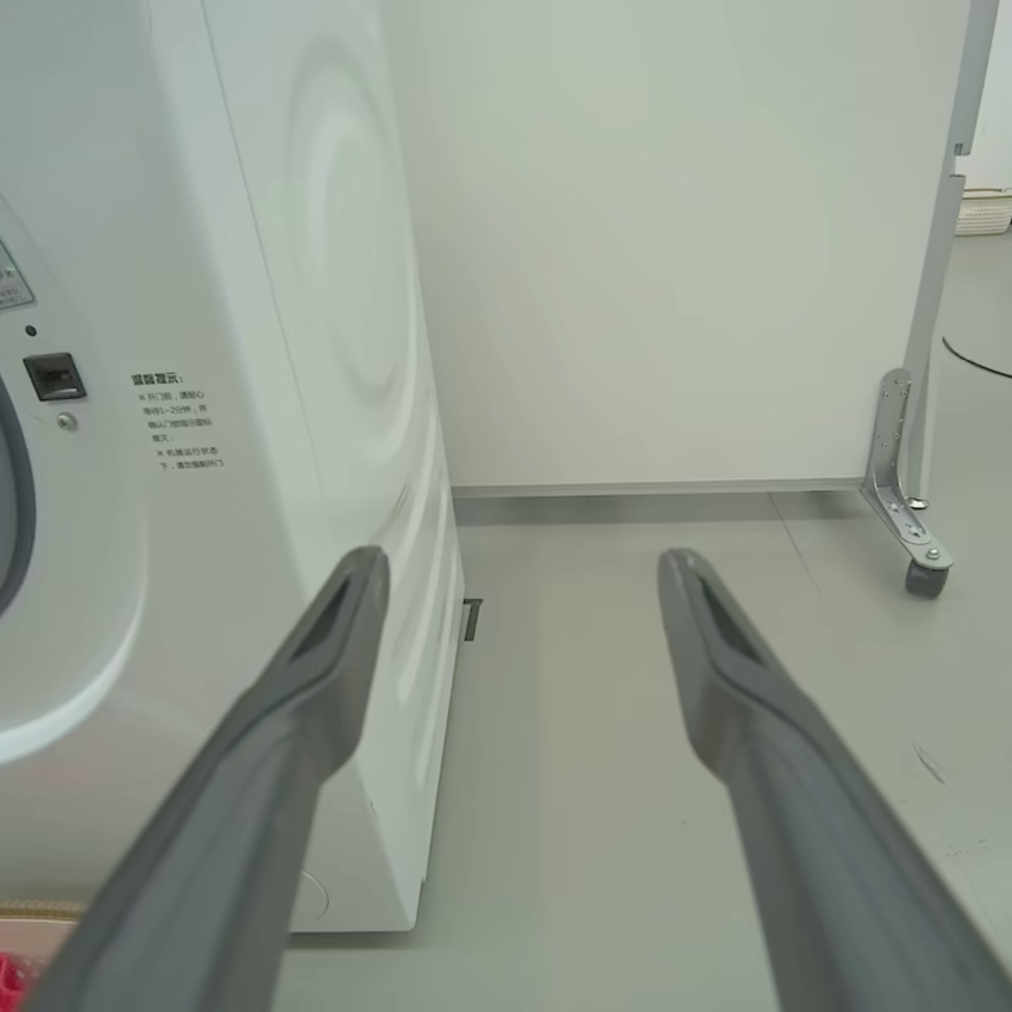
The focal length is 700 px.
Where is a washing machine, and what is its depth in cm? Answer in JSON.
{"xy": [18, 419], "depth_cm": 31.1}
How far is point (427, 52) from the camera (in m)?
0.685
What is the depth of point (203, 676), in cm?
36.2
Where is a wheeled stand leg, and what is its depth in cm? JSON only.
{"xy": [929, 564], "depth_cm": 78.0}
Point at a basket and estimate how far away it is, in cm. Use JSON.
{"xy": [985, 205], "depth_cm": 240.7}
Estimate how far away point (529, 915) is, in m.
0.528
